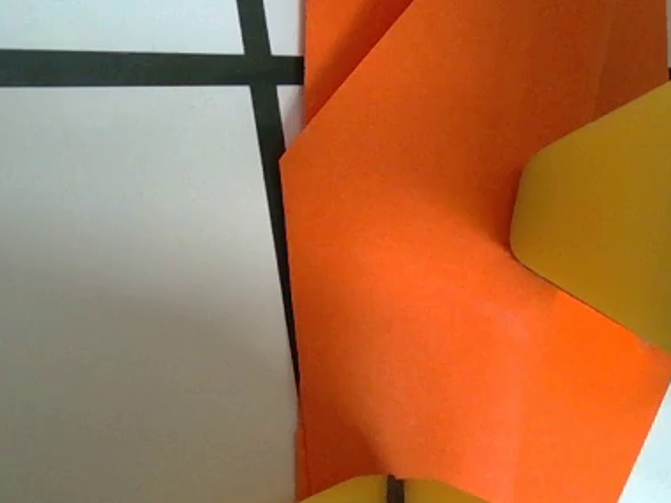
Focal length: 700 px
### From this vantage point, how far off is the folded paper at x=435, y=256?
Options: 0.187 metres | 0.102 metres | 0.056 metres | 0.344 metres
0.102 metres

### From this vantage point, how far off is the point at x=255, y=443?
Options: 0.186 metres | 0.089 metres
0.089 metres

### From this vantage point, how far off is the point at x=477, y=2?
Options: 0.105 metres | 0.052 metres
0.105 metres

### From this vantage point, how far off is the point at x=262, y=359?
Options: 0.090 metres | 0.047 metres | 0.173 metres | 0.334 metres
0.090 metres

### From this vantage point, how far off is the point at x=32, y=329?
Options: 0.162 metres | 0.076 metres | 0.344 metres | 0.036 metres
0.076 metres

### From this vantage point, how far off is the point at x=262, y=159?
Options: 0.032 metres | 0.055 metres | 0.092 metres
0.092 metres

